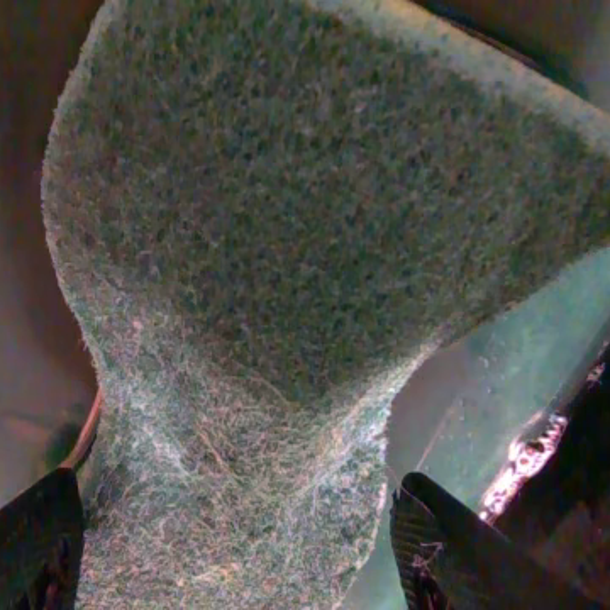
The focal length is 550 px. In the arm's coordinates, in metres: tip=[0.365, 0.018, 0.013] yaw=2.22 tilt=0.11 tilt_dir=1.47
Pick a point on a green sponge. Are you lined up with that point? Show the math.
Green sponge: at (287, 290)
Where the gripper would land: (231, 500)
Error right in the picture ≈ 0.008 m
Error up in the picture ≈ 0.042 m
Picture right, in the arm's axes = (cos(yaw), sin(yaw)) = (cos(2.22), sin(2.22)) = (-0.605, 0.797)
Picture up, in the arm's axes = (-sin(yaw), cos(yaw)) = (-0.797, -0.605)
Move = error right × picture right + error up × picture up = 0.008 × (-0.605, 0.797) + 0.042 × (-0.797, -0.605) = (-0.038, -0.019) m
Goal = tip + move = (0.365, 0.018) + (-0.038, -0.019) = (0.327, -0.001) m
Distance to move = √((-0.038)² + (-0.019)²) = 0.042 m
Lined up (within 0.02 m)? 0.042 ≥ 0.02, so no
